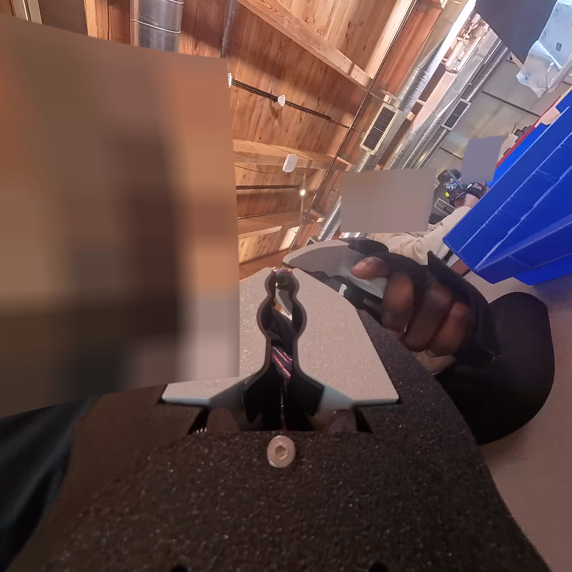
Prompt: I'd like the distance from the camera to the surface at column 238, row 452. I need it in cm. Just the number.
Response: 5.0

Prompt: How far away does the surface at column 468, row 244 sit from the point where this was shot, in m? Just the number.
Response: 0.296

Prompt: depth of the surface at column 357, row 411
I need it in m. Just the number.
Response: 0.062

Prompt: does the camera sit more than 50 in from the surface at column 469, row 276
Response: no

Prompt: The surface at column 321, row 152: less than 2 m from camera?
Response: no

